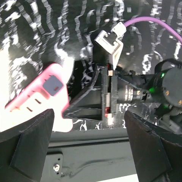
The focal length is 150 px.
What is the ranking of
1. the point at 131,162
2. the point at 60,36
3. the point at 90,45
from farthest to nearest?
1. the point at 131,162
2. the point at 90,45
3. the point at 60,36

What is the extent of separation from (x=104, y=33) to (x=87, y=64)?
0.090m

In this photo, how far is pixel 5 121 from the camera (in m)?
0.295

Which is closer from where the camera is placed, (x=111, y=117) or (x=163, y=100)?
(x=163, y=100)

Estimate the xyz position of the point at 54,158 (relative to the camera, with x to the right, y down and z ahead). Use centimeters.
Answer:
(-8.7, 16.2, 35.3)

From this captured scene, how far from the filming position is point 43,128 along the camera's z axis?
0.114m

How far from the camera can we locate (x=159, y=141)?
2.94 inches

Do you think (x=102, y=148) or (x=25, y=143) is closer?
(x=25, y=143)

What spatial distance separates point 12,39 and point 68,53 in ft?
0.346

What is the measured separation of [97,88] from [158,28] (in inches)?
9.53

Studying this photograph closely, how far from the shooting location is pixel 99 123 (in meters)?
0.374

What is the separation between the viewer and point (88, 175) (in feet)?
1.312

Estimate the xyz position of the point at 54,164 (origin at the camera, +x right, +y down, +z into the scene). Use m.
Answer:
(-0.089, 0.180, 0.357)

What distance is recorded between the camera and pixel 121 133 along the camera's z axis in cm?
41.2

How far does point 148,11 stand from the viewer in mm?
346

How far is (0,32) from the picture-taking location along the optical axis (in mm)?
257

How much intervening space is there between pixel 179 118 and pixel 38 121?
251mm
